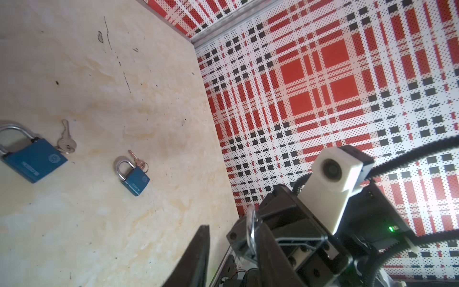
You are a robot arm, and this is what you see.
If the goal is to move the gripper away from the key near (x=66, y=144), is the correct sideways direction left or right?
right
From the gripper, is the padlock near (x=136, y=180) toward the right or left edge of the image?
left
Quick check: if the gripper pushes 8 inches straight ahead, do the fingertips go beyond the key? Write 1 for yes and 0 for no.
1
